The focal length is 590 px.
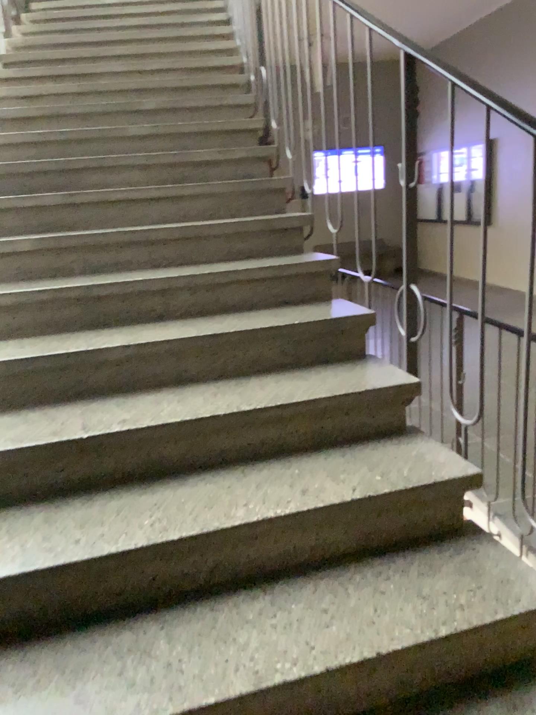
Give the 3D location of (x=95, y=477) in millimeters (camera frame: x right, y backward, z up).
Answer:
(-464, -1592, -345)

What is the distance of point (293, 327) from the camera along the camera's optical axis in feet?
6.34

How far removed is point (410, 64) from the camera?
162 cm

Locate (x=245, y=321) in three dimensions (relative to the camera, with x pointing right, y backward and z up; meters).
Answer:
(-0.07, -1.97, 0.09)

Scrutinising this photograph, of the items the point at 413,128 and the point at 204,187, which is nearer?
the point at 413,128

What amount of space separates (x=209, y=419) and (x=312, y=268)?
2.83ft

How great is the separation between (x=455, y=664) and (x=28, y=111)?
338 cm

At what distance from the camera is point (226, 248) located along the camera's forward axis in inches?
94.6

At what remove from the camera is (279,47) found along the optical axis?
8.84 ft

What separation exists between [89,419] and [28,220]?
1.28m

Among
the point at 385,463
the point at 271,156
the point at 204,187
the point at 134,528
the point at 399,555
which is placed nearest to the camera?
the point at 134,528

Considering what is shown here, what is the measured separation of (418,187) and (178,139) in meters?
1.87

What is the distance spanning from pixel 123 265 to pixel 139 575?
4.36 ft

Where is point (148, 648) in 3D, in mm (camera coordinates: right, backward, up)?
(-240, -1192, -603)

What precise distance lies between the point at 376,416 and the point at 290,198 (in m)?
1.36

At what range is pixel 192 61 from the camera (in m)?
3.93

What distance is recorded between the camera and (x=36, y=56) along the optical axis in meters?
4.12

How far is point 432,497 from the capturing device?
4.87ft

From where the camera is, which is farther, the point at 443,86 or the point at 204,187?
the point at 204,187

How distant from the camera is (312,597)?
1308 mm

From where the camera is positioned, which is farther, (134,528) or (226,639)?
(134,528)

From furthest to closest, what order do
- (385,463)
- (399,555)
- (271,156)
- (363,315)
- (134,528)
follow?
(271,156) > (363,315) > (385,463) > (399,555) > (134,528)

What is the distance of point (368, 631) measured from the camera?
1.19m
